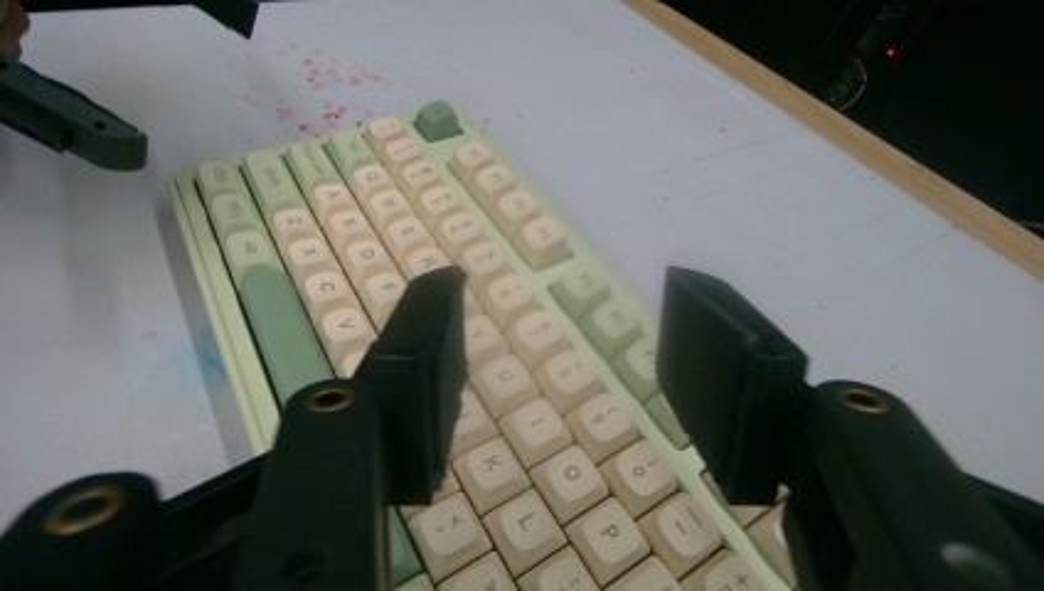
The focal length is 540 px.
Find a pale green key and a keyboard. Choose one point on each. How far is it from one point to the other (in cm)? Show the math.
Pale green key: pixel (284, 333), depth: about 17.8 cm
Keyboard: pixel (577, 506), depth: about 15.1 cm
Offset in the image plane: about 10.6 cm
Depth offset = 17.8 - 15.1 = 2.7 cm
Total distance = sqrt(offset in the image plane^2 + depth offset^2) = sqrt(10.6^2 + 2.7^2) = 10.9 cm
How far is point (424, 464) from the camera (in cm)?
7.4
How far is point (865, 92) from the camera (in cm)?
167.3
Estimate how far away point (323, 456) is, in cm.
6.0
